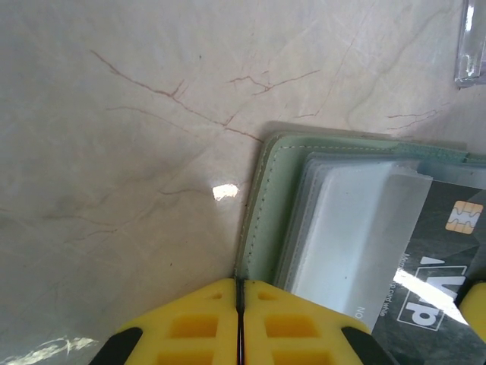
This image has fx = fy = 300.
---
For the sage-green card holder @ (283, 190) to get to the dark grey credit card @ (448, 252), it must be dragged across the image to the right.
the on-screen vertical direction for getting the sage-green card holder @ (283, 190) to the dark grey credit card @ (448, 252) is down
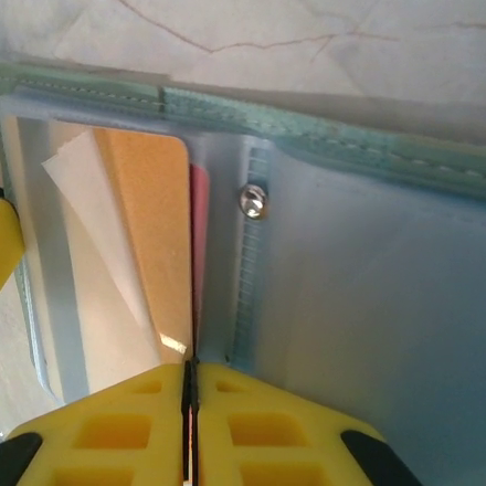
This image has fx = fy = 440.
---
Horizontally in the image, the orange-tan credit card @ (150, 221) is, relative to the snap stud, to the left.
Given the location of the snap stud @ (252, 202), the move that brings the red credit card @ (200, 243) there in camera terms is 0.9 centimetres right, 0.7 centimetres up and 0.9 centimetres back.
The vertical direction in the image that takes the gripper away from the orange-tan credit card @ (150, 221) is down.
